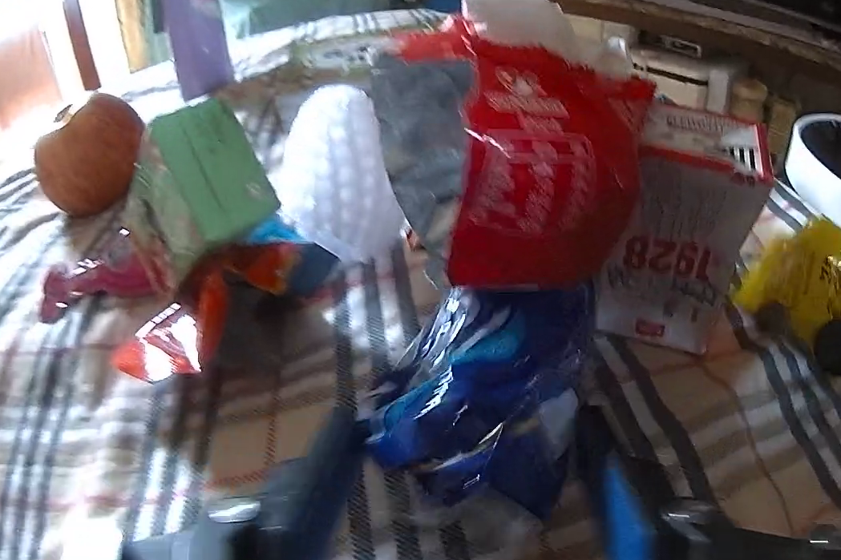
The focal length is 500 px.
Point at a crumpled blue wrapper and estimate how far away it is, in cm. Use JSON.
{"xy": [487, 382], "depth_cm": 10.4}
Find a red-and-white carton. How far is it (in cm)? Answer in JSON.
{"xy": [688, 230], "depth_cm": 13.5}
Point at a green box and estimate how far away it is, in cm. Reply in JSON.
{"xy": [207, 174], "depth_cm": 14.1}
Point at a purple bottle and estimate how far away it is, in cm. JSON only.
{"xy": [195, 6], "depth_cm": 36.2}
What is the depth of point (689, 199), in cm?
12.7
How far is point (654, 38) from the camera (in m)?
1.148
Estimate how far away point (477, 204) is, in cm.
9.9
